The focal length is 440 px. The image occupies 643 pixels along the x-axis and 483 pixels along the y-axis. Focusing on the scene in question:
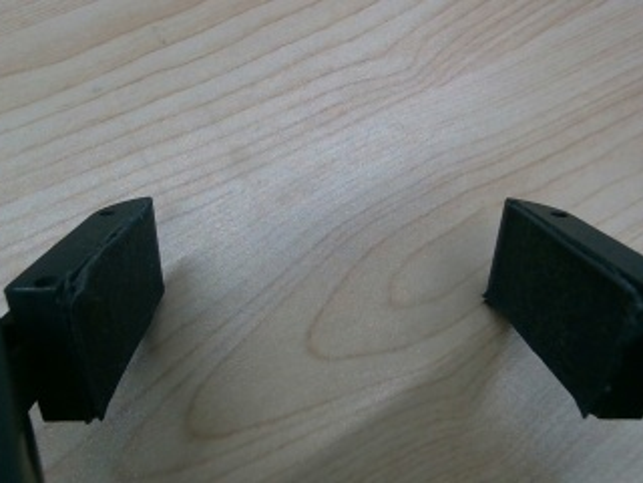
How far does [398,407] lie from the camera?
0.321ft

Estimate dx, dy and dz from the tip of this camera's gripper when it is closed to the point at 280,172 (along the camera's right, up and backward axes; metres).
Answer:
(-0.010, 0.014, -0.010)

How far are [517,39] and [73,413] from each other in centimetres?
15.6

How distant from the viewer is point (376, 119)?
0.13 metres

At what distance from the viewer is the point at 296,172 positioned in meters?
0.12

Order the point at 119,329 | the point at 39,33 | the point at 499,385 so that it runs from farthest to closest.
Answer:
the point at 39,33, the point at 499,385, the point at 119,329

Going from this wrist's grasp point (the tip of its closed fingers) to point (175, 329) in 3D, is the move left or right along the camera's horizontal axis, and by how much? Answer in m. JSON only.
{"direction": "left", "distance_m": 0.034}

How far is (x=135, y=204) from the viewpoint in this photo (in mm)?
88

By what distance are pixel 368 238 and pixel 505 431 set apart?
0.175ft

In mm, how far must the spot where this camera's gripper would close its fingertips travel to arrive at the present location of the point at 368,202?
17

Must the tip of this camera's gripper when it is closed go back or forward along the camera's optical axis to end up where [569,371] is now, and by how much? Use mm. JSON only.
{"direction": "back", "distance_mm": 28}

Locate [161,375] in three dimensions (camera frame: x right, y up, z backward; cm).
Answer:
(-3.6, -3.0, -9.7)

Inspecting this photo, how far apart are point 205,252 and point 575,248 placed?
0.261 feet

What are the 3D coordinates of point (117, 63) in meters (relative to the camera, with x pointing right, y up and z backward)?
(-0.062, 0.054, -0.129)

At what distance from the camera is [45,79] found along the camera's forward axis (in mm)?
126

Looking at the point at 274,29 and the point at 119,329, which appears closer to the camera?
the point at 119,329

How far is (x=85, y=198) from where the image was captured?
0.11 metres

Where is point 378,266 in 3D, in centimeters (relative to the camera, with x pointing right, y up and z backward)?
(1.4, -0.6, -11.0)

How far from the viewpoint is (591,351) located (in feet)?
0.24

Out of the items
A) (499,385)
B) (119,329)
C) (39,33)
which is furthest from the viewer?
(39,33)

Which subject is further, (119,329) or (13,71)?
(13,71)

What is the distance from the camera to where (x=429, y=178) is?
0.394ft

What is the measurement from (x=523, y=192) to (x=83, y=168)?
0.12m

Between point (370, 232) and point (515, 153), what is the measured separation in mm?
49

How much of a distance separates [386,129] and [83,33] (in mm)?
100

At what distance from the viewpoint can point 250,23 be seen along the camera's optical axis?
0.14 meters

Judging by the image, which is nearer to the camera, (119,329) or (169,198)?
(119,329)
